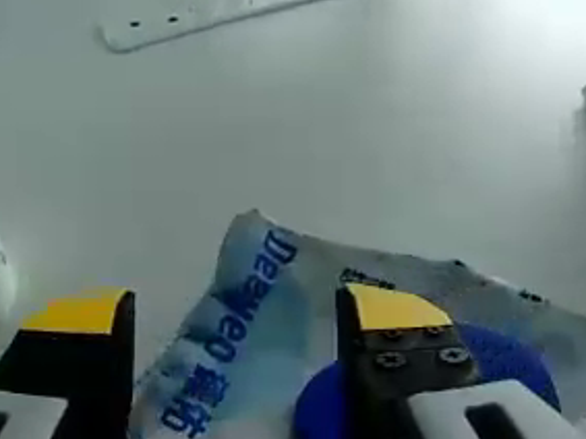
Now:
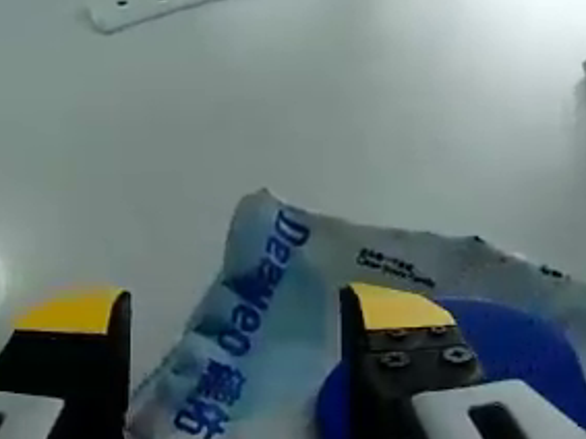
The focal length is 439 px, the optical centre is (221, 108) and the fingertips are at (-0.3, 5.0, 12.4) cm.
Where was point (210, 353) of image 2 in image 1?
[198, 358]
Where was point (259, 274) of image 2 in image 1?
[246, 289]
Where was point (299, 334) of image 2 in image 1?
[282, 344]
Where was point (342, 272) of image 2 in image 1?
[326, 287]
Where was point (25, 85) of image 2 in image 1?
[40, 102]
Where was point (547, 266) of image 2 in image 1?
[527, 290]
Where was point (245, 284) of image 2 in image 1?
[233, 297]
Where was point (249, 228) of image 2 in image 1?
[239, 246]
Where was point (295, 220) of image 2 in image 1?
[283, 240]
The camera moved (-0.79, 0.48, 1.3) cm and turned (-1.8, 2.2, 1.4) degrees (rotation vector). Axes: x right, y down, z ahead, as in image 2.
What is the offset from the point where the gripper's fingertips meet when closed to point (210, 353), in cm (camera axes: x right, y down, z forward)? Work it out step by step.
Same point in image 1: (198, 358)
Lens distortion: large, but it mostly cancels out here
With the camera's turn undone = (198, 358) rotated by (1.8, -2.2, -1.4) degrees = (187, 341)
Parallax in x = 187 - 210 = -23 px
Pixels from centre = 187 - 221 = -34 px
Depth = (focal length × move right - pixels from centre × move ahead) / parallax = (439 × (-0.79) - (-34) × 1.3) / (-23) = (-346.81 - (-44.2)) / (-23) = -302.61 / (-23) = 13.2 cm
Right of the camera ≈ -0.4 cm
Down from the camera ≈ 8.3 cm
Offset = (right, down, depth) - fingertips = (-0.4, 8.3, 13.2) - (-0.3, 5.0, 12.4) = (-0.1, 3.3, 0.8) cm
Is that point where the fingertips would close? no
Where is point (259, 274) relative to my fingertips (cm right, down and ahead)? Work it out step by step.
Same point in image 1: (246, 289)
Lens distortion: small
With the camera's turn undone = (246, 289) rotated by (1.8, -2.2, -1.4) degrees = (233, 272)
Parallax in x = 233 - 259 = -26 px
Pixels from centre = 233 - 221 = 12 px
Depth = (focal length × move right - pixels from centre × move ahead) / parallax = (439 × (-0.79) - 12 × 1.3) / (-26) = (-346.81 - 15.6) / (-26) = -362.41 / (-26) = 13.9 cm
Right of the camera ≈ 1.3 cm
Down from the camera ≈ 5.6 cm
Offset = (right, down, depth) - fingertips = (1.3, 5.6, 13.9) - (-0.3, 5.0, 12.4) = (1.6, 0.6, 1.5) cm
Is that point where the fingertips would close? no
